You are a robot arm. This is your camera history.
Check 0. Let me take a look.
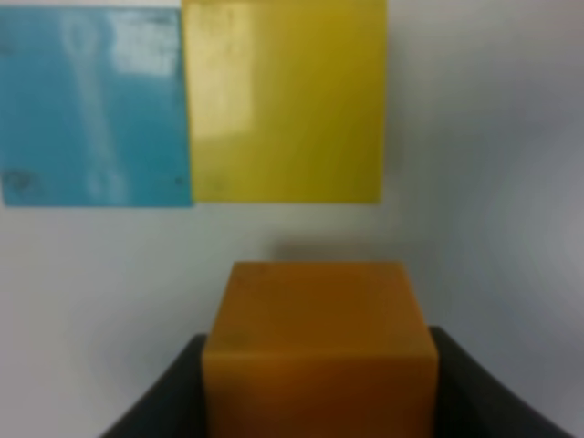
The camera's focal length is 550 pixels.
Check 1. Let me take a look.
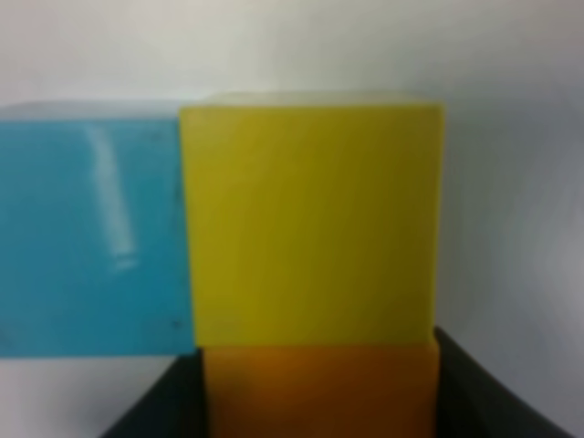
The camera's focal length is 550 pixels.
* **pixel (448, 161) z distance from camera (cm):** 12.1
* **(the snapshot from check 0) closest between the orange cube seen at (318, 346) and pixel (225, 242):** orange cube seen at (318, 346)
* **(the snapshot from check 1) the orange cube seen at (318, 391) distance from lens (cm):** 10.2
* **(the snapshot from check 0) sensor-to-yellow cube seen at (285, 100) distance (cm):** 12.1
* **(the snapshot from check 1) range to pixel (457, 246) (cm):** 12.6
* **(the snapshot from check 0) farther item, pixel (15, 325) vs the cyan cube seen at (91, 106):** pixel (15, 325)
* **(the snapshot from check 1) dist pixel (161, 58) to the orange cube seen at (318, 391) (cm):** 7.3
